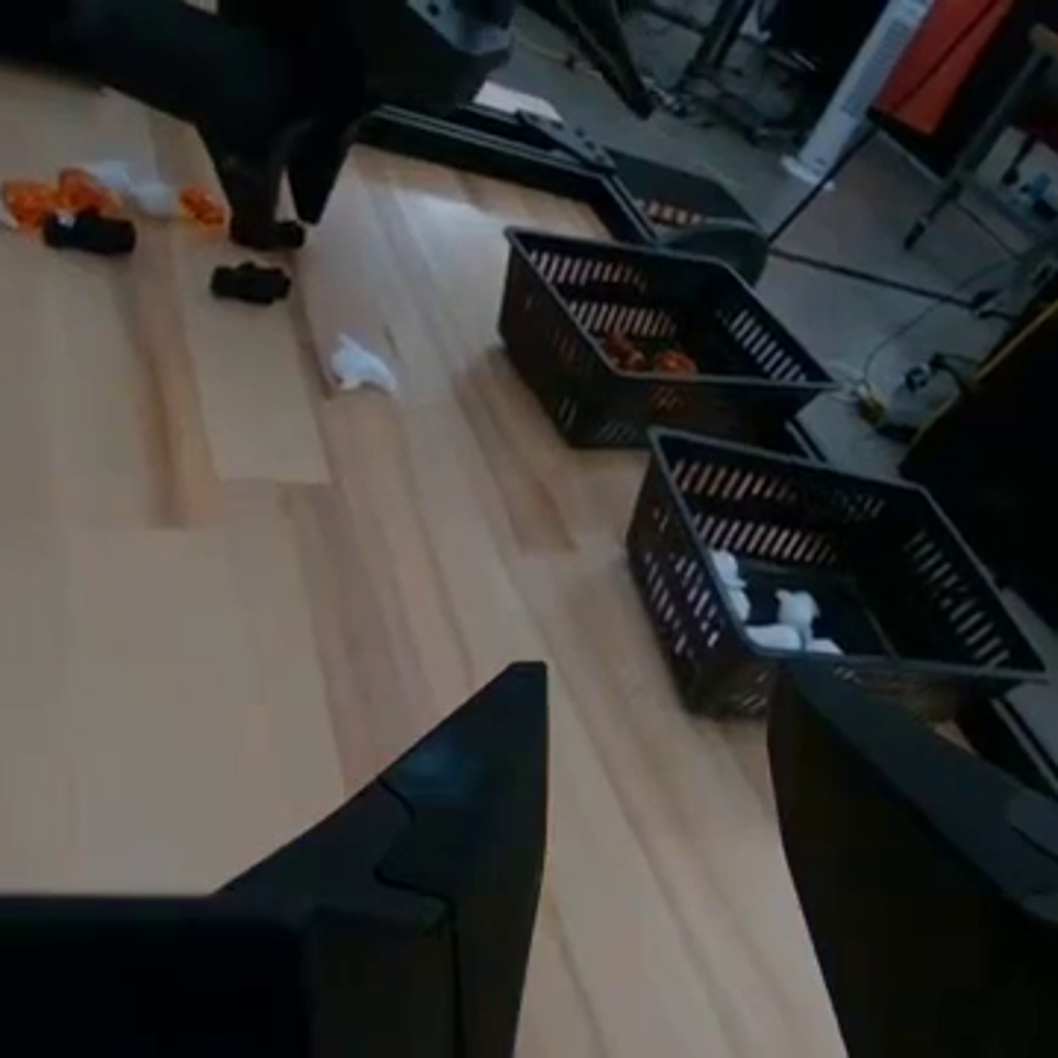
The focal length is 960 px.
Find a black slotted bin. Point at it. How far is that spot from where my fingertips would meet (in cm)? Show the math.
Where the fingertips would meet: pixel (657, 694), depth ≈ 10.9 cm
Black slotted bin: pixel (833, 533), depth ≈ 44.3 cm
Forward = object depth - fingertip depth = 44.3 - 10.9 = 33.4 cm
Right of the fingertips ≈ 11.4 cm
Down from the fingertips ≈ -1.8 cm
Total distance = √(forward² + right² + down²) = √(33.4² + 11.4² + (-1.8)²) = 35.3 cm
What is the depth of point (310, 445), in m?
0.364
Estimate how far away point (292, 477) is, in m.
0.346
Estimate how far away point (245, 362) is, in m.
0.382
